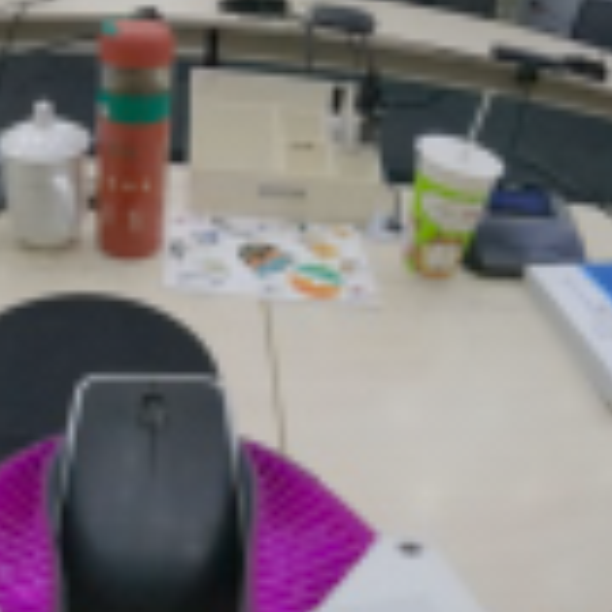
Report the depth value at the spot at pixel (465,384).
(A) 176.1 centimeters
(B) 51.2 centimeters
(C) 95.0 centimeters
B
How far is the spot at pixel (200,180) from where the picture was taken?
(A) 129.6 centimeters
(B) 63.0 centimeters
B
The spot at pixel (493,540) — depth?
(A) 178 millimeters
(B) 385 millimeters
B
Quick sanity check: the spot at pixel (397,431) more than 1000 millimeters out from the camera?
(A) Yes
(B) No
B
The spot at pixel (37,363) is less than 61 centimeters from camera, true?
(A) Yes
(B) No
A
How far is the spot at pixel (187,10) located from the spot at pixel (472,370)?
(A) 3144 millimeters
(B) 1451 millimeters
B
